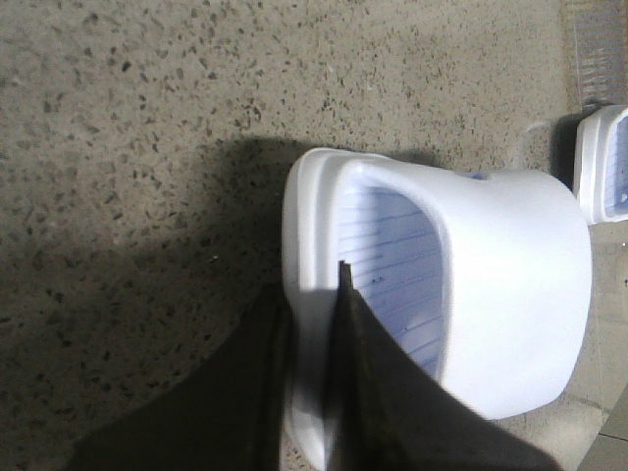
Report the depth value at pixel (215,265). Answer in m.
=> 0.137
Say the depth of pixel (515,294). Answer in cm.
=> 15.9
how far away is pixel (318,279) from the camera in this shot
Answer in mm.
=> 121
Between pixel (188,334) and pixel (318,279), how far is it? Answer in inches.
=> 1.6
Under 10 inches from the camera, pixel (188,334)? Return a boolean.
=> True
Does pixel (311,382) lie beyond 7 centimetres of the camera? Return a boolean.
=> True
